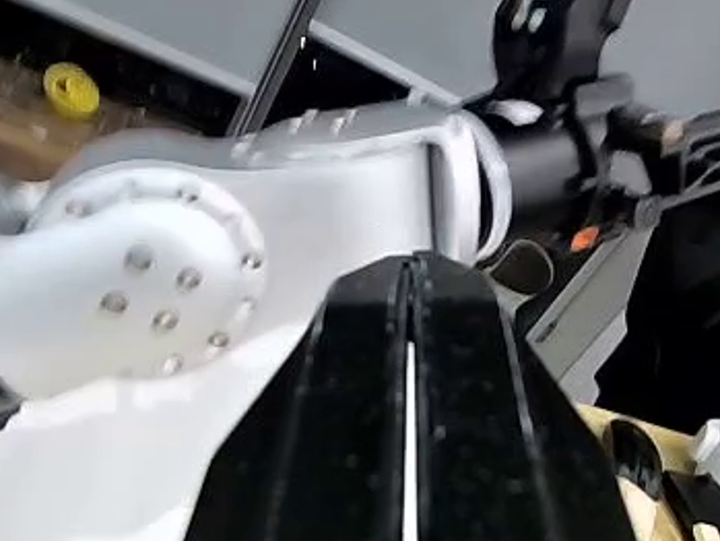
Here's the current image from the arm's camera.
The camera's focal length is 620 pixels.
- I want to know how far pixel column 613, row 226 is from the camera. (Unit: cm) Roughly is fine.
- 26 centimeters.
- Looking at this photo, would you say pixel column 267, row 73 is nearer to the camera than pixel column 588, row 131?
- No.
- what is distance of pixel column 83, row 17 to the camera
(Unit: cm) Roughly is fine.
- 128 centimeters.
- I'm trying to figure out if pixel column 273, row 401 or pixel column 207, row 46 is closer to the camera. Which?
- Pixel column 273, row 401.
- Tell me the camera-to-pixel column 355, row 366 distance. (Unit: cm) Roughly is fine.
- 7 centimeters.
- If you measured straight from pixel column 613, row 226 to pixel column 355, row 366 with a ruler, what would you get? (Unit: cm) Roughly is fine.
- 22 centimeters.
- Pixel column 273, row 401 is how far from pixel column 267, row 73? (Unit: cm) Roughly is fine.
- 141 centimeters.
